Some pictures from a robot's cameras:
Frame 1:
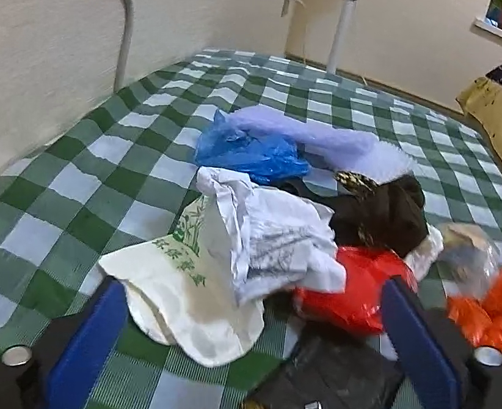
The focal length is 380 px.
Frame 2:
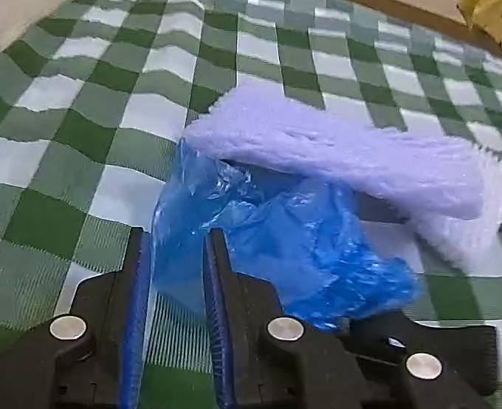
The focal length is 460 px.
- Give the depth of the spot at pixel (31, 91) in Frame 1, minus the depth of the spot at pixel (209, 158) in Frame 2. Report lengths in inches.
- 2.6 in.
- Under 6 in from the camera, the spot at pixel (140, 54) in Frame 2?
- No.
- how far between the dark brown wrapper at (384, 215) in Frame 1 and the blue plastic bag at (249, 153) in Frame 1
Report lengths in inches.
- 4.7 in.
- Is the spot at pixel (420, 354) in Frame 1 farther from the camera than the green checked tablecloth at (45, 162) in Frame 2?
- No.
